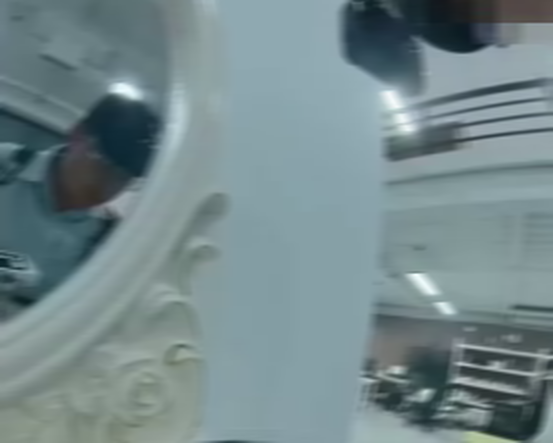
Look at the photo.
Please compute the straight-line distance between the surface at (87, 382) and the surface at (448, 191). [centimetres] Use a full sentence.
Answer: In the real scene, the surface at (87, 382) and the surface at (448, 191) are separated by 289.5cm, point to point.
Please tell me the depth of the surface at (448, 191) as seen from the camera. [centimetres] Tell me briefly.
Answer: The surface at (448, 191) is at a depth of 251.2cm.
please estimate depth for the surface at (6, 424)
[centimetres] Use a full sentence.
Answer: The camera sees the surface at (6, 424) at a depth of 12.8cm.
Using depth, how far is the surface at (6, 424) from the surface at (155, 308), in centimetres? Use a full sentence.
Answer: The distance separating the surface at (6, 424) and the surface at (155, 308) is roughly 16.8cm.
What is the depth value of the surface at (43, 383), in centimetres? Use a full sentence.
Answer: The surface at (43, 383) has a depth from the camera of 15.6cm.
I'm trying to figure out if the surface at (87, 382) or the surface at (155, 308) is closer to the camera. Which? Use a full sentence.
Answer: In the depth comparison of the surface at (87, 382) and the surface at (155, 308), the closer one is the surface at (87, 382).
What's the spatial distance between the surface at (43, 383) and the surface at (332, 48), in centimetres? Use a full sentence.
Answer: From the surface at (43, 383) to the surface at (332, 48) it is 89.2cm.
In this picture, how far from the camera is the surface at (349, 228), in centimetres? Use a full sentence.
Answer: The camera sees the surface at (349, 228) at a depth of 67.3cm.
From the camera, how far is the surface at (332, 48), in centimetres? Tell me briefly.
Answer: The camera is separated from the surface at (332, 48) by 75.3cm.
